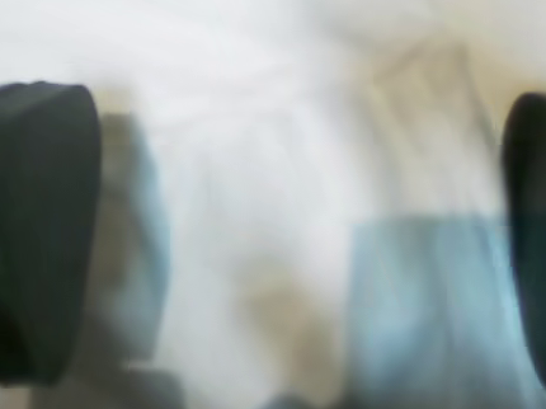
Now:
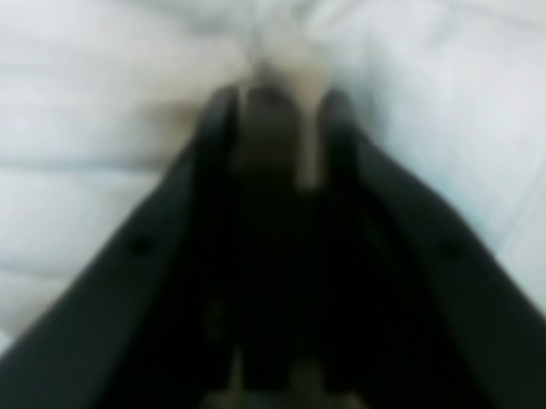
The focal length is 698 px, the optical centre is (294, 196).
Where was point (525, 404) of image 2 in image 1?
on the gripper
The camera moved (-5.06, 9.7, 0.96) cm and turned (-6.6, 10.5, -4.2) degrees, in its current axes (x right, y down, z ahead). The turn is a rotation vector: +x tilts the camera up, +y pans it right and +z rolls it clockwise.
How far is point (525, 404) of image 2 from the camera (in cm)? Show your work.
Match in image 1: it moves with the camera, so can't triangulate
Estimated depth: about 6.2 cm
